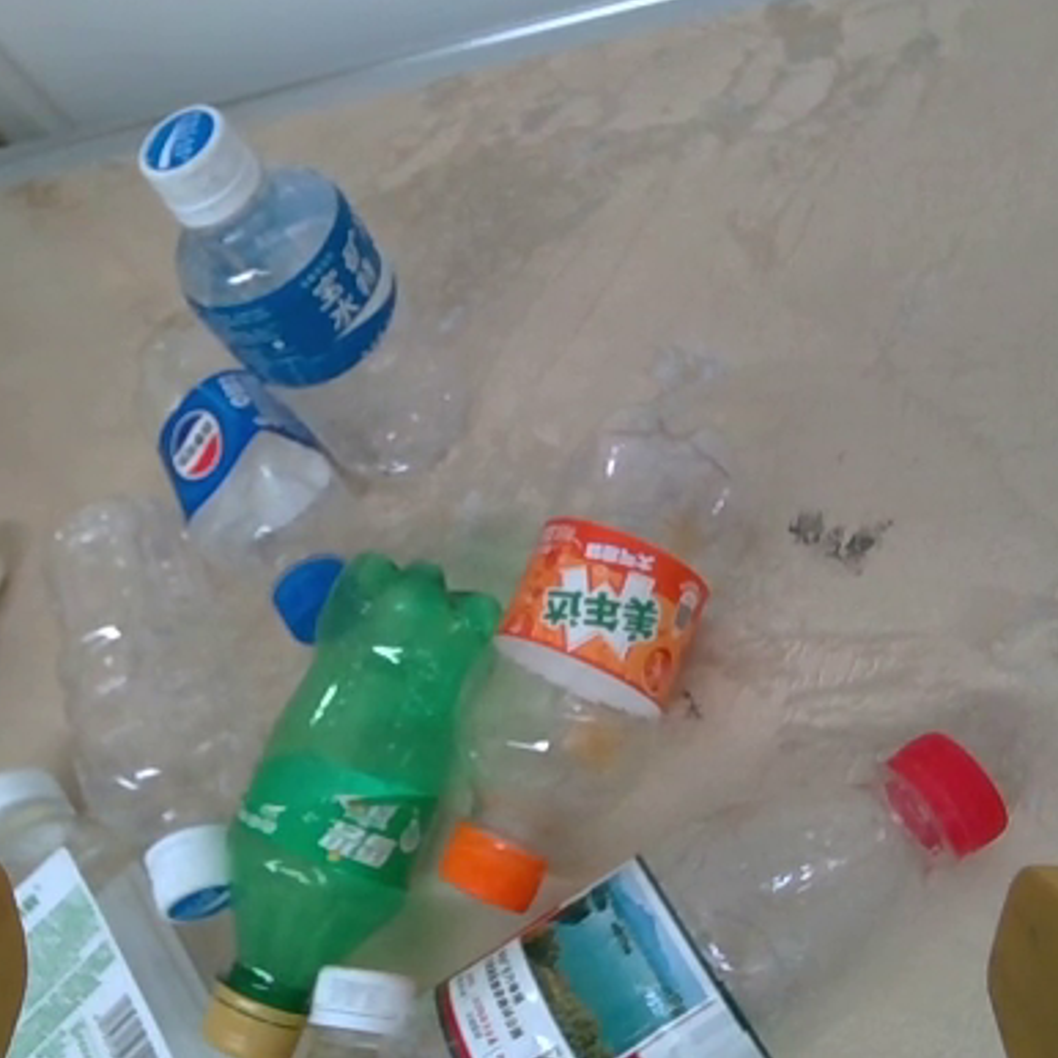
**Question:** To put the green bottle seen at (346, 793) where the orange-labelled bottle seen at (607, 609) is, should it go right or left in the photo?
**Answer:** Right.

**Question:** Using the green bottle seen at (346, 793) as the anchor, which vertical direction in the image is the orange-labelled bottle seen at (607, 609)? Answer up or down.
**Answer:** Up.

**Question:** Would a finger opening of 0.1 m be wide enough for the orange-labelled bottle seen at (607, 609)? True or false?
**Answer:** True.

